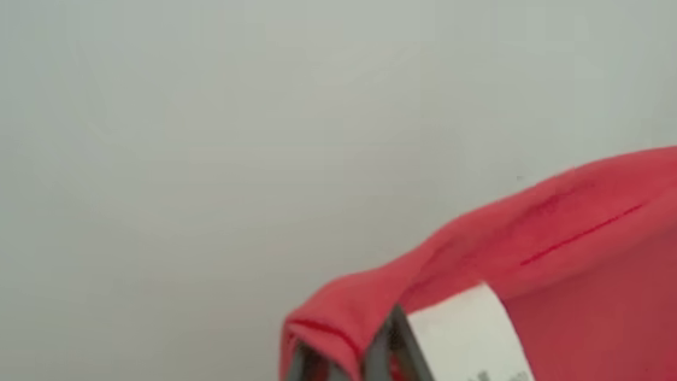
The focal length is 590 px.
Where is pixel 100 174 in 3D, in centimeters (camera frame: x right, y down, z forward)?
(-11.7, -0.8, 29.2)

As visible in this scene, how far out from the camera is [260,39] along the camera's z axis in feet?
1.037

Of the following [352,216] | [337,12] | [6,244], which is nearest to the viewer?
[6,244]

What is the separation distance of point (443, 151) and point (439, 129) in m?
0.021

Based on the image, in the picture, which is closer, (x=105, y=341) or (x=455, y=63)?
(x=105, y=341)

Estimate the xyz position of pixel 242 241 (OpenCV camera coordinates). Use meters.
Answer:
(-0.059, 0.032, 0.363)

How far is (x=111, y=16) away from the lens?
0.875 feet

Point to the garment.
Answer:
[631,327]

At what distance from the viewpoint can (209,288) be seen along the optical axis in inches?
14.19

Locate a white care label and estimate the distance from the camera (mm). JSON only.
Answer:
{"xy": [478, 377], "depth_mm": 112}

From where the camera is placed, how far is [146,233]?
319 mm

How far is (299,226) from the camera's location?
38.6cm

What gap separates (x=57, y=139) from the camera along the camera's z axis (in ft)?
0.898

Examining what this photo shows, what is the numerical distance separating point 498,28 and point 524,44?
3.6 centimetres

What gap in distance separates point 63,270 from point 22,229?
0.031 metres

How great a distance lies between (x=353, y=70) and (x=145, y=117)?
0.129 meters

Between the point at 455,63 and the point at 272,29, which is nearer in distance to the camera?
the point at 272,29

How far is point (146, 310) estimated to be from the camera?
1.112 feet

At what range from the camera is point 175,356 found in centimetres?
36.6
